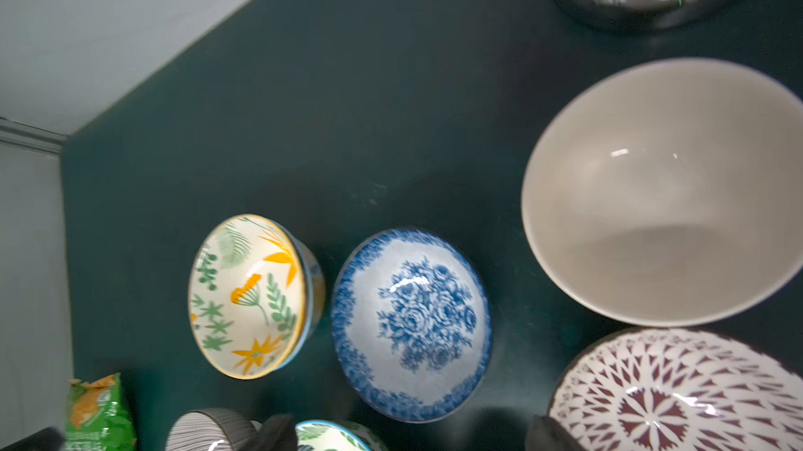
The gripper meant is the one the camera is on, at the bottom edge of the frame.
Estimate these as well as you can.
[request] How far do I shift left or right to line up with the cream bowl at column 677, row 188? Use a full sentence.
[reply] The lateral shift required before the jaws line up with the cream bowl at column 677, row 188 is 16.5 centimetres right.
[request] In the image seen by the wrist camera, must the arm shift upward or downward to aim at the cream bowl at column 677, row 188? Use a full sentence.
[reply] The gripper, to aim squarely at the cream bowl at column 677, row 188, must move in the image up.
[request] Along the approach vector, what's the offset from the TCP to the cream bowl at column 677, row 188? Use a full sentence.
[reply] Counting only the direction the gripper points, the cream bowl at column 677, row 188 is ahead of the jaw tips by 12.0 centimetres.
